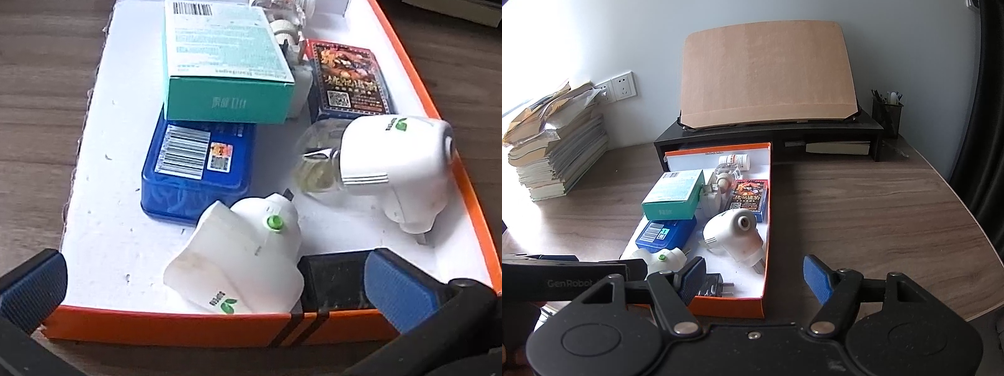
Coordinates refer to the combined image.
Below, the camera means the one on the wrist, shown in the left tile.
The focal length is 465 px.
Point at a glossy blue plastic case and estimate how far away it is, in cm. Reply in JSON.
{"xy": [198, 166], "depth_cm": 24.1}
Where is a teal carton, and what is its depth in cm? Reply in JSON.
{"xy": [223, 63], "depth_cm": 24.7}
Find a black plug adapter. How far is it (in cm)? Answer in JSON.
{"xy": [335, 274], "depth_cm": 20.9}
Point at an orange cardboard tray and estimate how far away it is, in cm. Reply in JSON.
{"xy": [419, 93], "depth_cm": 29.1}
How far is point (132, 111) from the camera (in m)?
0.309
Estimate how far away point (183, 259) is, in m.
0.195
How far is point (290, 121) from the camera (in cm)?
31.5
